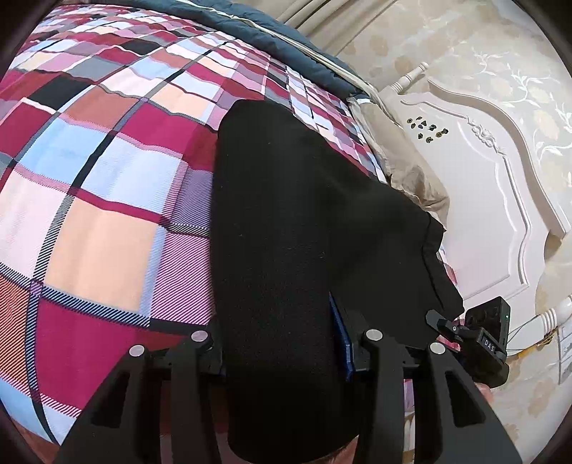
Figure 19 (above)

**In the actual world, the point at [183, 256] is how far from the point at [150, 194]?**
5 centimeters

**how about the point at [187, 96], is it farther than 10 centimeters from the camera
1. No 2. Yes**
2

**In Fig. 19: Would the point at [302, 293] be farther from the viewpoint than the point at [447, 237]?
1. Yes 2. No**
2

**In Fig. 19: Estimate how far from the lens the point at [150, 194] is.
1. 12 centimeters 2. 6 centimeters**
1

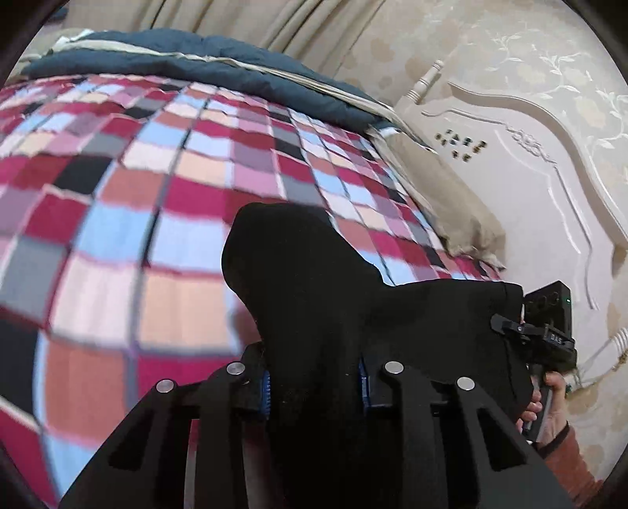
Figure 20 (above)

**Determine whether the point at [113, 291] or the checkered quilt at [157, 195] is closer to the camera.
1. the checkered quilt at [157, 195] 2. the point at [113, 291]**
2

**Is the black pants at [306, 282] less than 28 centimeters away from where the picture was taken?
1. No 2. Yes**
2

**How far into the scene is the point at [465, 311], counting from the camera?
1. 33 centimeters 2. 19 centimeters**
2

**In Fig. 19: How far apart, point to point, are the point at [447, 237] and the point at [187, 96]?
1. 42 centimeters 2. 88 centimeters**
2

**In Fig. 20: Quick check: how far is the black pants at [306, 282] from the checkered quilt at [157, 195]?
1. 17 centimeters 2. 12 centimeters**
1

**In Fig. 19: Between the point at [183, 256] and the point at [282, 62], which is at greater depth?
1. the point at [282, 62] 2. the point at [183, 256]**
1

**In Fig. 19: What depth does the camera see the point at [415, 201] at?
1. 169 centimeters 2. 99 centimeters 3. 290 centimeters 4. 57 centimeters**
4

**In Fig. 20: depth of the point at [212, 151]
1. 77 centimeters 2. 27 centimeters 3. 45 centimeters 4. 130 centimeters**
2

